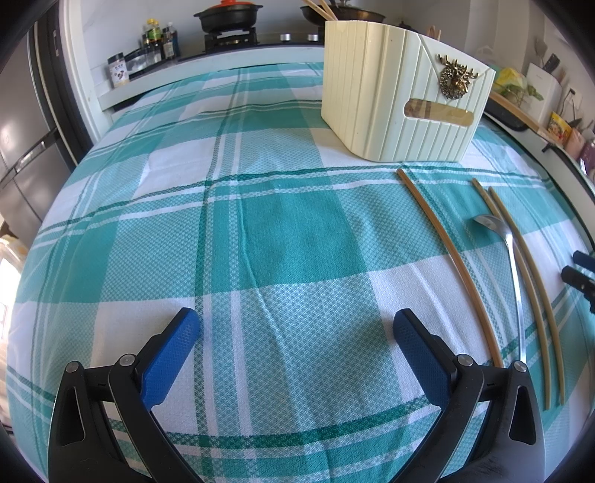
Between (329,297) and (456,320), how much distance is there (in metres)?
0.08

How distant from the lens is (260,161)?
186mm

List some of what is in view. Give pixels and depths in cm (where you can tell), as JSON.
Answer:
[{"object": "metal spoon", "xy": [488, 222], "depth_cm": 13.5}, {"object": "cream ribbed utensil holder", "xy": [402, 93], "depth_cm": 13.4}, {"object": "lidded black pot", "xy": [227, 16]}, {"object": "fridge", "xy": [26, 130]}]

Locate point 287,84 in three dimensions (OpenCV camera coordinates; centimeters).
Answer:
(-1.5, -28.6, 33.5)

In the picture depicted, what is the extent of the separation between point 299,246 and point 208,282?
57mm

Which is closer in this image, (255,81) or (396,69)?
(396,69)

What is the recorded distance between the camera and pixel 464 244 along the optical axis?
0.446 ft

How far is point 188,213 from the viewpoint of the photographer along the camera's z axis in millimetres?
151

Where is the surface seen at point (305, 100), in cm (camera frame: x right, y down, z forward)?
(1.4, -21.0, 28.3)

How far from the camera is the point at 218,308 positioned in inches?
4.42

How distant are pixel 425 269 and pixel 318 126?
18.8 centimetres

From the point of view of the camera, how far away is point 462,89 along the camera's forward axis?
0.402 ft

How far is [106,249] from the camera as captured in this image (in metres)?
0.13

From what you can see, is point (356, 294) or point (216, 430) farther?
point (356, 294)

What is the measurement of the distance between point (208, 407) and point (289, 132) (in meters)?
0.24

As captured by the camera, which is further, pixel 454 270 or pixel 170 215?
pixel 170 215

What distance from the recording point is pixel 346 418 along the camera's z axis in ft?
0.26

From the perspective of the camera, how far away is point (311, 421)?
0.08m
